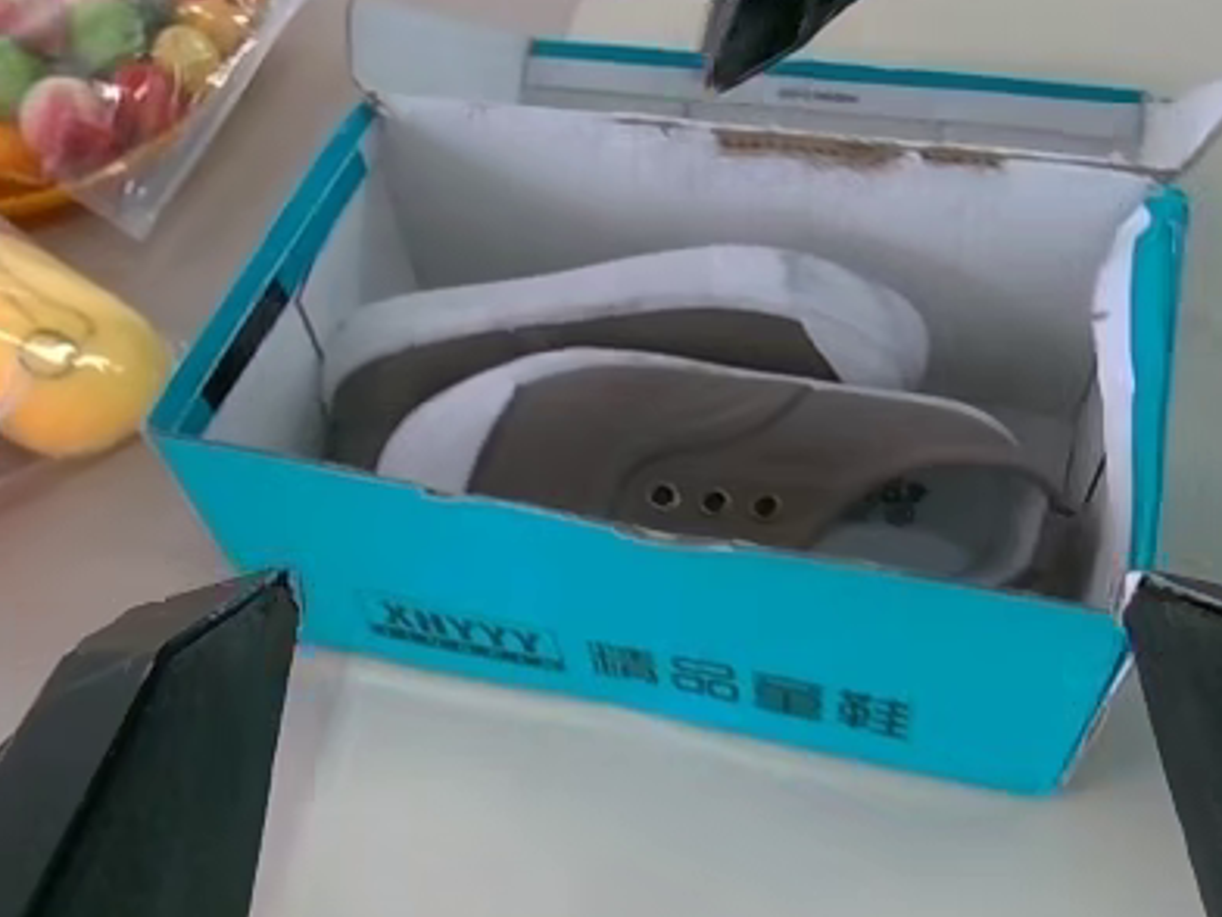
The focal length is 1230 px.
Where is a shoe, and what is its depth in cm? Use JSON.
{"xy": [727, 304], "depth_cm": 27.9}
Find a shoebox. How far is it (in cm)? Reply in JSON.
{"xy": [1020, 207], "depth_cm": 28.8}
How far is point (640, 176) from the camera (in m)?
0.31
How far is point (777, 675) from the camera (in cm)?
26.6
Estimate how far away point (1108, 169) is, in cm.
27.6
